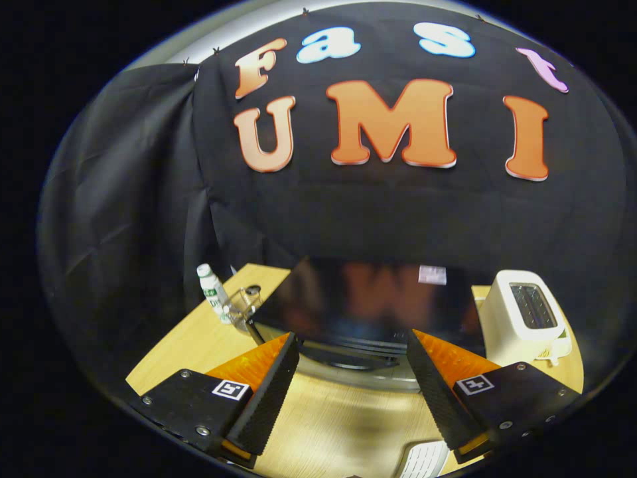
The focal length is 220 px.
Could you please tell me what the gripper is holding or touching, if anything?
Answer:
Nothing; it's empty.
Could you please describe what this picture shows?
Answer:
A wide-angle view past two gripper fingers shows a pale wooden desk with a dark screen, a white bottle and a white appliance-like object, in front of a black curtain with colourful letters spelling "Fast UMI".
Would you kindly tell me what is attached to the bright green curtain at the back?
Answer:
The curtain is black; letters are attached.
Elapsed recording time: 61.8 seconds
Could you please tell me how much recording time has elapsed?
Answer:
The elapsed recording time is 61.8 seconds.
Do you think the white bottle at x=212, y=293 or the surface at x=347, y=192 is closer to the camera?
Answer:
white bottle at x=212, y=293
